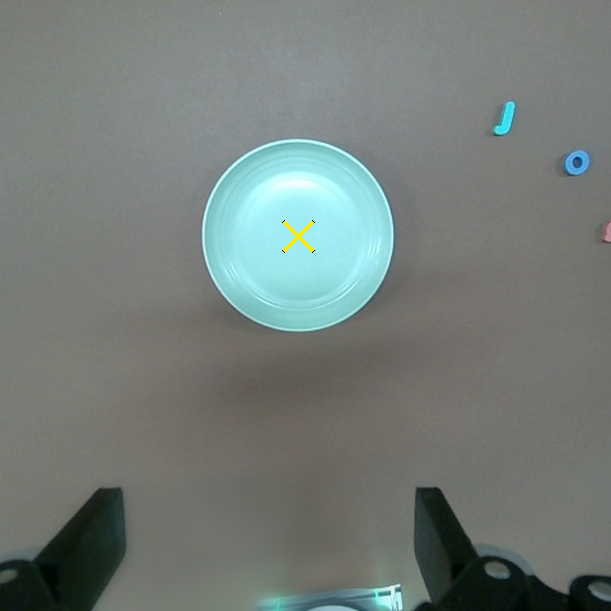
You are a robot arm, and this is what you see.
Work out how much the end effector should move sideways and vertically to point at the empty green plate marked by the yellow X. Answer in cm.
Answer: right 0.6 centimetres, then up 11.0 centimetres
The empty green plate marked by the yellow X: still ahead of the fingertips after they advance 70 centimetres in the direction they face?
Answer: no
